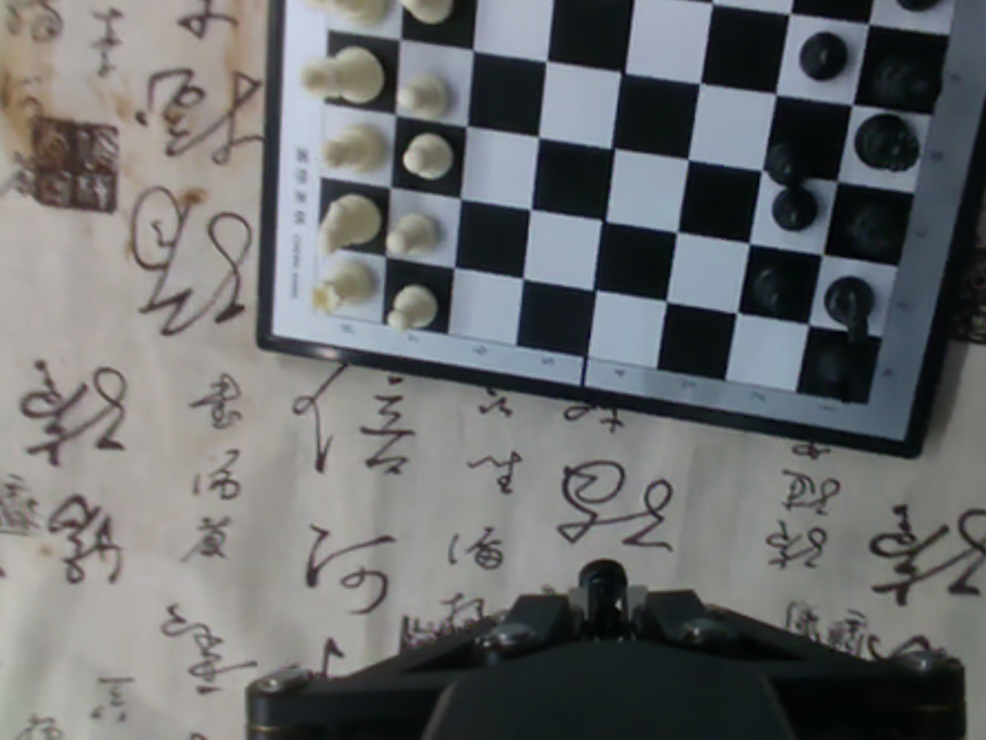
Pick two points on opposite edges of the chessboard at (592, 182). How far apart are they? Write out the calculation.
Actual size: about 21.8 cm
Opposite edges: (266, 170), (981, 198)
Apparent size = sqrt((981 - 266)^2 + (198 - 170)^2) = 716 px
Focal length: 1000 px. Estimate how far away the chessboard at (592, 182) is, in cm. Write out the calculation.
Distance = focal length * actual size / apparent size = 1000 * 21.8 / 716 = 30.4 cm
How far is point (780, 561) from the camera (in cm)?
34.8
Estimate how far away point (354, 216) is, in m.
0.305
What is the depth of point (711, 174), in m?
0.301
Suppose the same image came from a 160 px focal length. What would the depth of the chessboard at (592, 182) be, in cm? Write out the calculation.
Distance = focal length * actual size / apparent size = 160 * 21.8 / 716 = 4.9 cm
